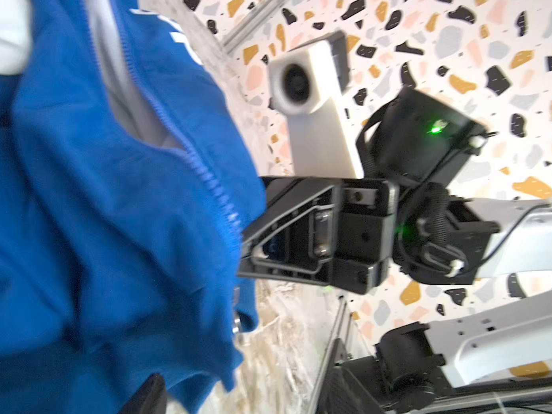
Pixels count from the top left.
**Question:** From the camera's viewpoint, should the small royal-blue hooded fabric jacket seen at x=16, y=168 be moved left or right to close the sideways gap to the blue zipper teeth seen at x=233, y=227?
A) right
B) left
**Answer:** A

**Question:** If my eyes are on the blue zipper teeth seen at x=233, y=227 and I'm where the camera is, should I glance right or left to spot the small royal-blue hooded fabric jacket seen at x=16, y=168?
A) right
B) left
**Answer:** B

